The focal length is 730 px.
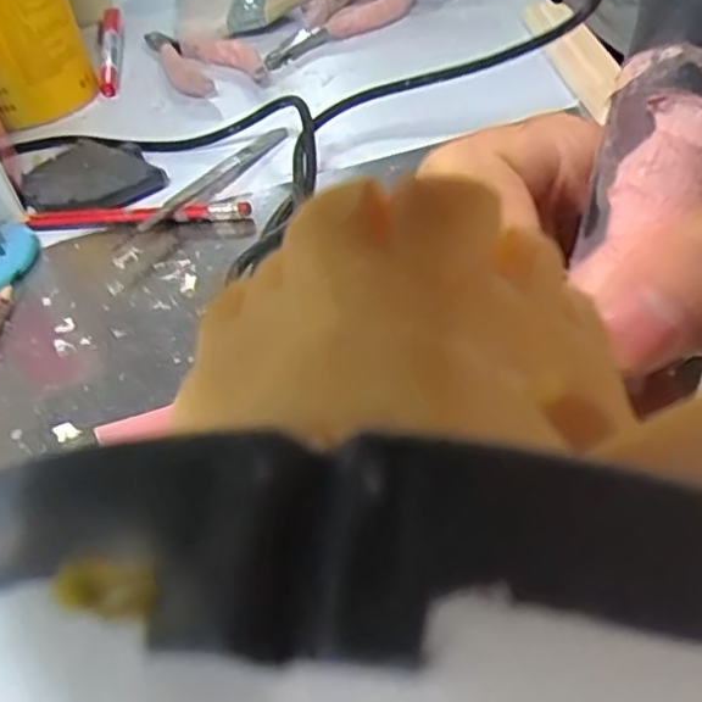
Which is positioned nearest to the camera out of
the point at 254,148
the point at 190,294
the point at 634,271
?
the point at 634,271

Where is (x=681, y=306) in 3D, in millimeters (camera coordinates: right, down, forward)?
(60, -8, 132)

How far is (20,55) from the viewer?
16.94 inches

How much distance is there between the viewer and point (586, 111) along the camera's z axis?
395mm

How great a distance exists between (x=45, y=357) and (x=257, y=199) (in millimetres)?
126

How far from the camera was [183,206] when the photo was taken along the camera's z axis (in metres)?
0.346

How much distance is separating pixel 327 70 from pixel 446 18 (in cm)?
10.5

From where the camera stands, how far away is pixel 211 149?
400 millimetres

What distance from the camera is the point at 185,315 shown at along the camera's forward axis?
299 mm

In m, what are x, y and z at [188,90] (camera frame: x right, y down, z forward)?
(-0.100, -0.160, 0.462)

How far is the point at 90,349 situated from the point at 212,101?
0.225 m

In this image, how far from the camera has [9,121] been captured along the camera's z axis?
17.52 inches

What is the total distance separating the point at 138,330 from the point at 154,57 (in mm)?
301

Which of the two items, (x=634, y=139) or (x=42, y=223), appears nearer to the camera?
(x=634, y=139)

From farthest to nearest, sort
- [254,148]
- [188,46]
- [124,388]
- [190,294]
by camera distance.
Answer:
[188,46]
[254,148]
[190,294]
[124,388]

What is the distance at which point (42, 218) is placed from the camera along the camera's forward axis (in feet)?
1.179

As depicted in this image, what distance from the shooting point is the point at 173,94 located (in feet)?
1.542

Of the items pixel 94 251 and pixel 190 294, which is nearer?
pixel 190 294

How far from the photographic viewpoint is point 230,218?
0.348m

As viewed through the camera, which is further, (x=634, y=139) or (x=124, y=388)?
(x=124, y=388)

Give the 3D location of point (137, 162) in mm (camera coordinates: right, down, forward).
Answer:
(-110, -96, 385)

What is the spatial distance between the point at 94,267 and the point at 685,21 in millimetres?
253
